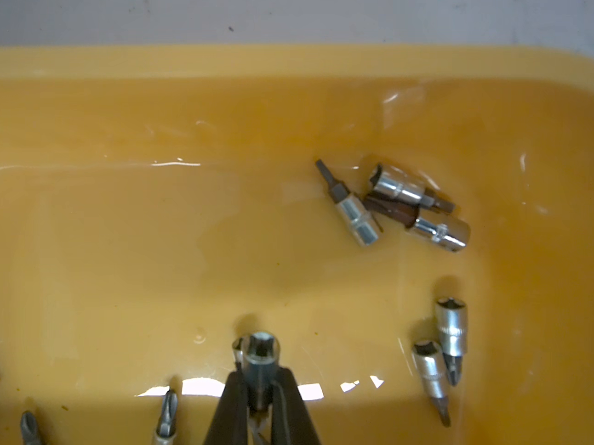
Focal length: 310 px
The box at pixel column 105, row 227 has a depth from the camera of eleven centimetres.
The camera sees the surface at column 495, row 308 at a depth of thirteen centimetres.
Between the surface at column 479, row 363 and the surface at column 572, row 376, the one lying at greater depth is the surface at column 479, row 363.
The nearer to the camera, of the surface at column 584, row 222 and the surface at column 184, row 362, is the surface at column 584, row 222.
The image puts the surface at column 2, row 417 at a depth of twelve centimetres.
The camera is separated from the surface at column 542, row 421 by eleven centimetres.
